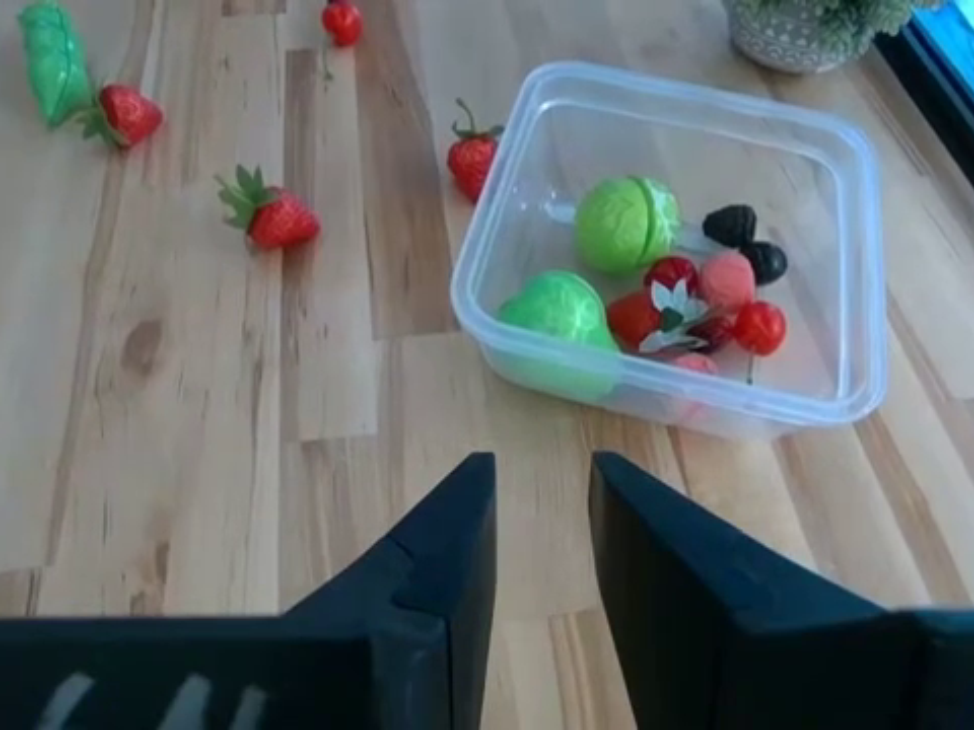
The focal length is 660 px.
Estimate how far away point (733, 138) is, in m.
0.368
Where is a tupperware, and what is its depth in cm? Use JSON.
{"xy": [605, 122], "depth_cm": 35.6}
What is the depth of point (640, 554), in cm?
8.0
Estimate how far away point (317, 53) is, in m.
0.408
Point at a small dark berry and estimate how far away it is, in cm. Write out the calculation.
Position in the image: (731, 224)
Edge pixels: (703, 227), (755, 227)
Apparent span = 755 - 703 = 52 px
Physical span: about 2.6 cm
Distance from the camera = focal length * physical span / apparent span = 660 * 2.6 / 52 = 33.0 cm
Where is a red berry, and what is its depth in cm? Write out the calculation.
Position in the image: (757, 325)
Edge pixels: (752, 351), (768, 303)
Apparent span = sqrt((768 - 752)^2 + (351 - 303)^2) = 51 px
Physical span: about 2.4 cm
Distance from the camera = focal length * physical span / apparent span = 660 * 2.4 / 51 = 31.1 cm
